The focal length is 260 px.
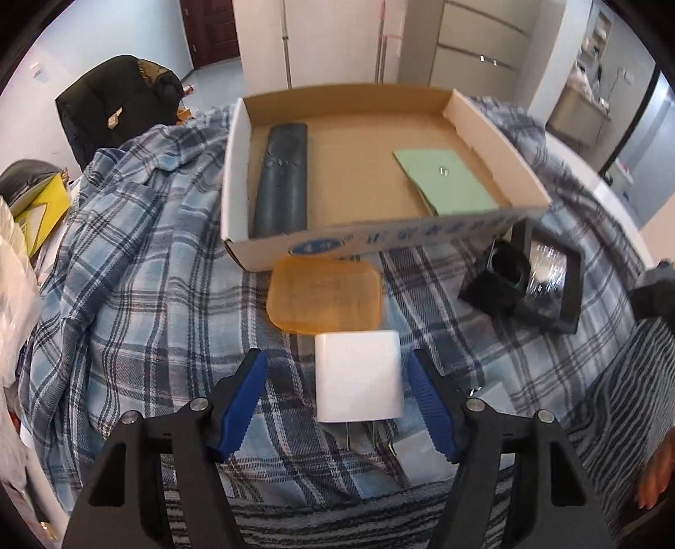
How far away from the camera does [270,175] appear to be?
0.18 m

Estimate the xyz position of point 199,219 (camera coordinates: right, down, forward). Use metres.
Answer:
(-0.100, -0.047, 0.165)

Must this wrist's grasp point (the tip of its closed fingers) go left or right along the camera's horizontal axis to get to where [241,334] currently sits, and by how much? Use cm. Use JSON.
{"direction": "left", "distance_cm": 5.4}

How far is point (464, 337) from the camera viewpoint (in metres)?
0.14

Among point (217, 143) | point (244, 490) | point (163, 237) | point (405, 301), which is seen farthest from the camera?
point (217, 143)

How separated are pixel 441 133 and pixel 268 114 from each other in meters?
0.19

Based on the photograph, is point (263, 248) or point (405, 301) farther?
point (405, 301)

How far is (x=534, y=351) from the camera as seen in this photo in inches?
5.49

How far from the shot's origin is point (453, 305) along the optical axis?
6.10 inches

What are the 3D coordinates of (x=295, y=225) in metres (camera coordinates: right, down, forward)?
(-0.027, -0.038, 0.162)

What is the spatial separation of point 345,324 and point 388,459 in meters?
0.08

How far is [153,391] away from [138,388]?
1.3 centimetres

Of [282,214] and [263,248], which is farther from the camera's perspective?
[282,214]

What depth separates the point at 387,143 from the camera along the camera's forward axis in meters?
0.22

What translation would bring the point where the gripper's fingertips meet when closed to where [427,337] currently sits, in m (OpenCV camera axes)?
(0.053, -0.004, 0.014)

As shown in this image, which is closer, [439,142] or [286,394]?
[286,394]

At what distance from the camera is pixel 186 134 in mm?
218

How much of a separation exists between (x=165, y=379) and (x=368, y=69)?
1736 millimetres

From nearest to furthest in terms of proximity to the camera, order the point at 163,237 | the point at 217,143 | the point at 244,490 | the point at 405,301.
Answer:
the point at 244,490 < the point at 405,301 < the point at 163,237 < the point at 217,143

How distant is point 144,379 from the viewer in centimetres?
12.5

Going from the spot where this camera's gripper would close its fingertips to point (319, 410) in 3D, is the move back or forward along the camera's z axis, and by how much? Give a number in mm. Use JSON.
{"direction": "back", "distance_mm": 23}

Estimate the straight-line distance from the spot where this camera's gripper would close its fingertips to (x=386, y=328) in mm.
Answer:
34

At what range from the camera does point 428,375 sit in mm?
93

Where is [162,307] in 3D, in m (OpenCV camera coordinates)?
(-0.121, 0.015, 0.150)

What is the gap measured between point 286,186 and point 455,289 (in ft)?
0.45

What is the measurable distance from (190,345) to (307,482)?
0.10 meters

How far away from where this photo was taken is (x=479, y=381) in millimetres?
132
